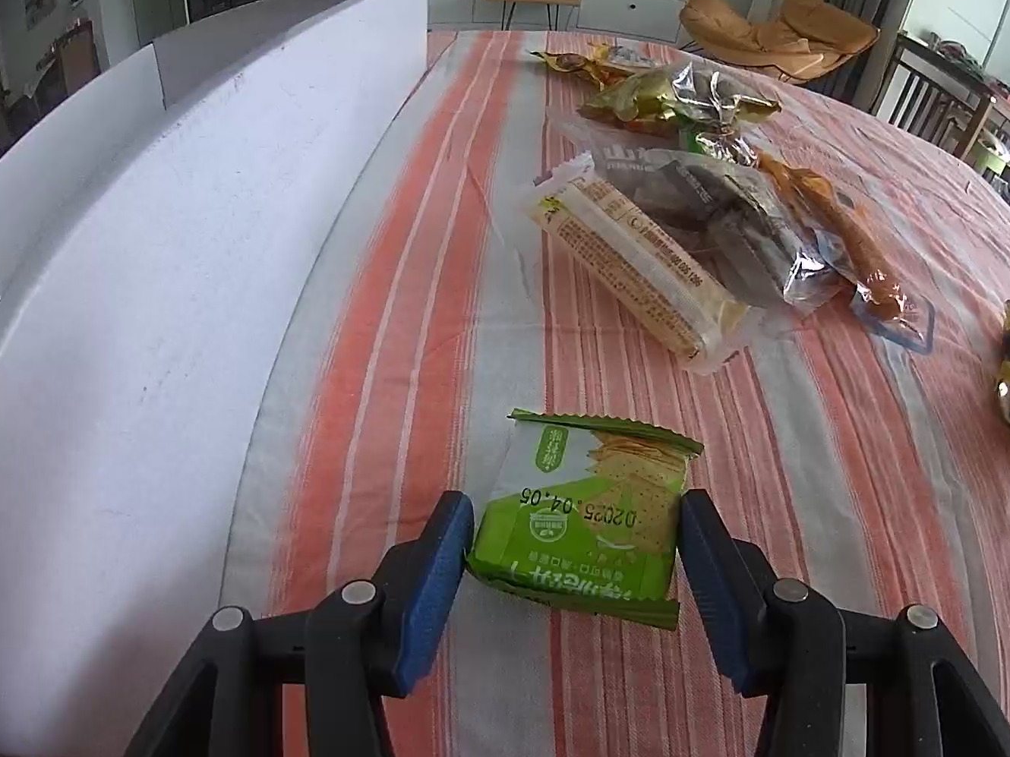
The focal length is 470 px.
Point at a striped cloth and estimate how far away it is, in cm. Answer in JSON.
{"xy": [793, 544], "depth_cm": 14.2}
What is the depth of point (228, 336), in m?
0.120
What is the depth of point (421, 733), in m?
0.095
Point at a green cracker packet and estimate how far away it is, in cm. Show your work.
Position in the image: (584, 512)
Edge pixels: (500, 495), (676, 530)
Size in pixels = √((676 − 500)² + (530 − 495)²) = 179 px
True size ≈ 4.3 cm
Depth = focal length × true size ÷ size in pixels = 470 × 4.3 ÷ 179 = 11.3 cm
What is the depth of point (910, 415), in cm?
18.4
